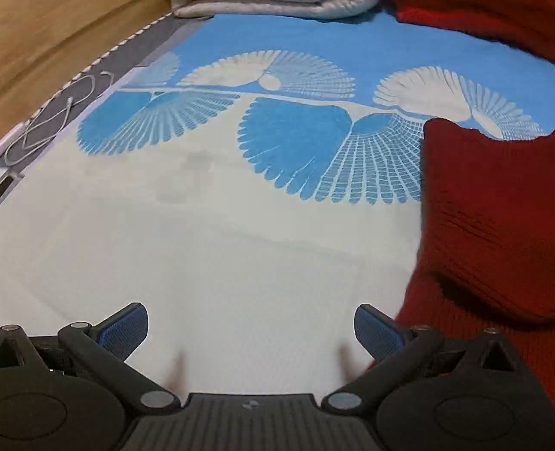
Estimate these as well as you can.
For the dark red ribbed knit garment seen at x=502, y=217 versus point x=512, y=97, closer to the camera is the dark red ribbed knit garment seen at x=502, y=217.
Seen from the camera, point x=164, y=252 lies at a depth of 0.267 m.
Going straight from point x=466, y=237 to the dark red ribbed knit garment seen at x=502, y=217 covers 0.046 m.
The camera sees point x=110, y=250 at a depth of 0.275 m.
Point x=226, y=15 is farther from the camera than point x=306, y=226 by 0.399 m.
